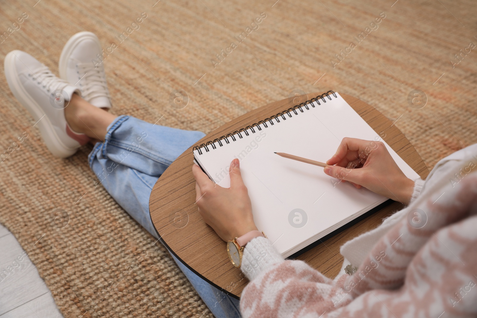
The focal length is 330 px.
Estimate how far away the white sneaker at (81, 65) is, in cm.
117.1
